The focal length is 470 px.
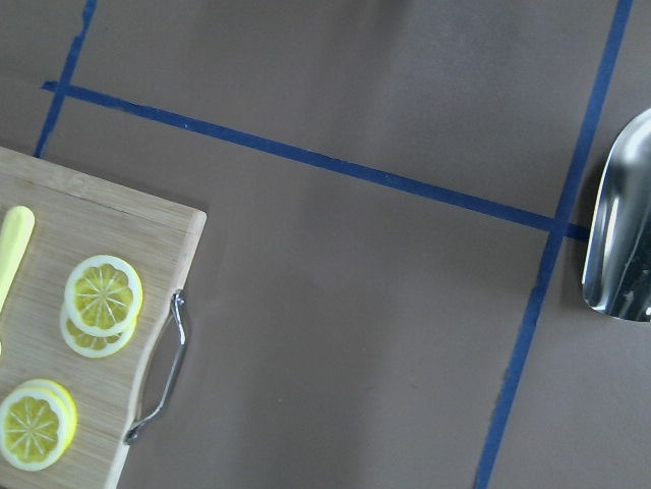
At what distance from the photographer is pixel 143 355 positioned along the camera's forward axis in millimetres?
349

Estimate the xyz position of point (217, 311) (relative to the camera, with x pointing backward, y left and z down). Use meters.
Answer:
(-0.357, 0.083, 0.052)

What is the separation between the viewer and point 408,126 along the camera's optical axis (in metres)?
0.351

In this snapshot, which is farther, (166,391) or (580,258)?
(166,391)

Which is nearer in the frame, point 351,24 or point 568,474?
point 568,474

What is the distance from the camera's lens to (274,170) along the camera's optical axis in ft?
1.183

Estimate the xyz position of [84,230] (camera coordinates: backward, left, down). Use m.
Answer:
(-0.358, 0.184, -0.009)

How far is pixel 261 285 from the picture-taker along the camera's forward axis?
35.5cm

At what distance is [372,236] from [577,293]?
0.487 ft

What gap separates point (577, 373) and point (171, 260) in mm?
301

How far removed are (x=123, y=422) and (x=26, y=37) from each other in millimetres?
325

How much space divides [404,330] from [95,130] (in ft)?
0.953

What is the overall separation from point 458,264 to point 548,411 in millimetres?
118

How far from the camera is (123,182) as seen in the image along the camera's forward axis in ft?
1.226

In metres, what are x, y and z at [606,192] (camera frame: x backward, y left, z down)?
(-0.323, -0.193, -0.035)

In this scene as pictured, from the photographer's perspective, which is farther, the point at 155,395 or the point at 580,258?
the point at 155,395

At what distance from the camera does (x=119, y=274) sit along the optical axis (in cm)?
34.7

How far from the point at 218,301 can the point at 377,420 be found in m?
0.147

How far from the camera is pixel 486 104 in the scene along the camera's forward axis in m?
0.346

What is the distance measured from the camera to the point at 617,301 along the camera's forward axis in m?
0.319

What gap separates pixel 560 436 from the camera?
325 millimetres
